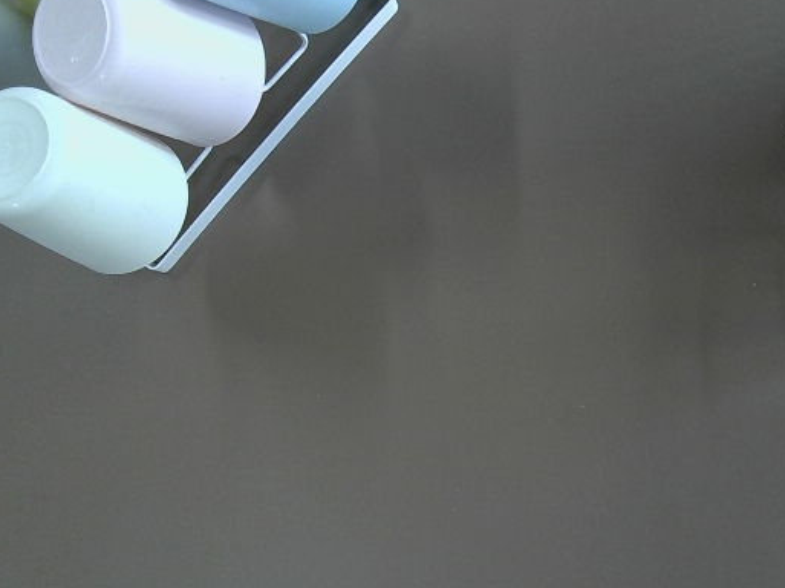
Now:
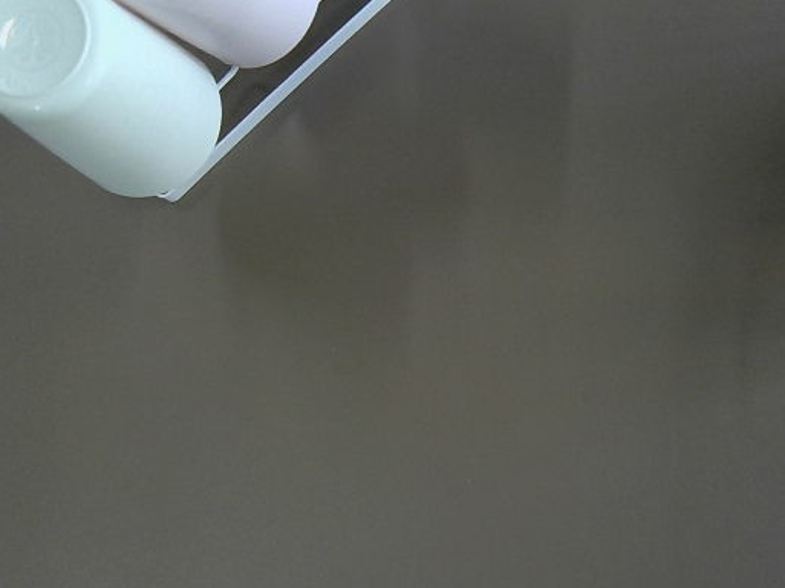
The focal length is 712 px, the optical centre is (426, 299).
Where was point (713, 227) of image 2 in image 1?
[666, 244]
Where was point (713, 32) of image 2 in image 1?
[647, 61]
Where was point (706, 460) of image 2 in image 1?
[682, 469]
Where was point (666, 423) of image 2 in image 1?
[640, 437]
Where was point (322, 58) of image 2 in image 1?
[287, 127]
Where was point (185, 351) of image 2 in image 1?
[186, 407]
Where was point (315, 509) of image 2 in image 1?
[315, 546]
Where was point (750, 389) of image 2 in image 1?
[718, 397]
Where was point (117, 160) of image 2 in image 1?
[92, 242]
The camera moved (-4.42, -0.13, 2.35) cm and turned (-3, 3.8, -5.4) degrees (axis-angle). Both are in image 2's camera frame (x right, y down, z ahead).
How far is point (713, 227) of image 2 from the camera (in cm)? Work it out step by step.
In image 1: (666, 244)
Lens distortion: small
Corrected for the turn = (666, 244) rotated by (3, -3.8, 5.4) degrees = (621, 228)
Disparity in x = 621 − 713 = -92 px
Pixels from centre = 621 − 426 = 195 px
Depth = (focal length × move right − pixels from centre × move ahead) / disparity = (712 × (-4.42) − 195 × 2.35) / (-92) = (-3147.04 − 458.25) / (-92) = -3605.29 / (-92) = 39.2 cm
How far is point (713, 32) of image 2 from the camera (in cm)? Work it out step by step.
In image 1: (647, 61)
Lens distortion: small
Corrected for the turn = (647, 61) rotated by (3, -3.8, 5.4) degrees = (623, 44)
Disparity in x = 623 − 713 = -90 px
Pixels from centre = 623 − 426 = 197 px
Depth = (focal length × move right − pixels from centre × move ahead) / disparity = (712 × (-4.42) − 197 × 2.35) / (-90) = (-3147.04 − 462.95) / (-90) = -3609.99 / (-90) = 40.1 cm
